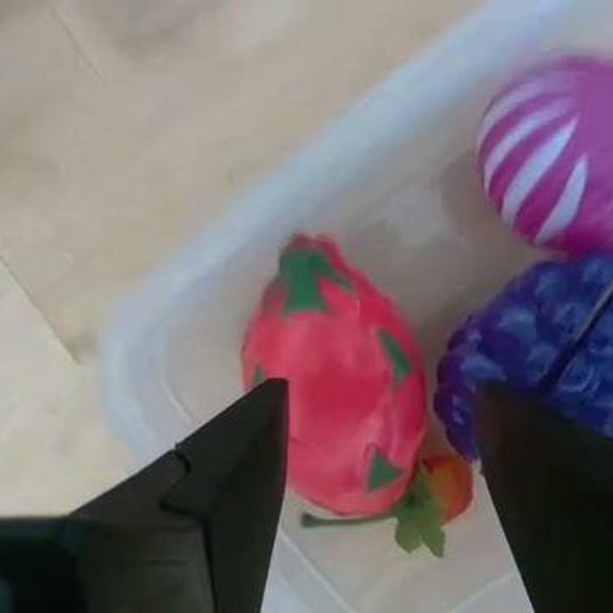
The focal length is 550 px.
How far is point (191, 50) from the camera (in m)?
0.16
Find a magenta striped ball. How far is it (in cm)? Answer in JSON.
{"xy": [591, 150], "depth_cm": 11.7}
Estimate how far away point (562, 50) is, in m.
0.16
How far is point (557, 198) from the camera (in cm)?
12.2
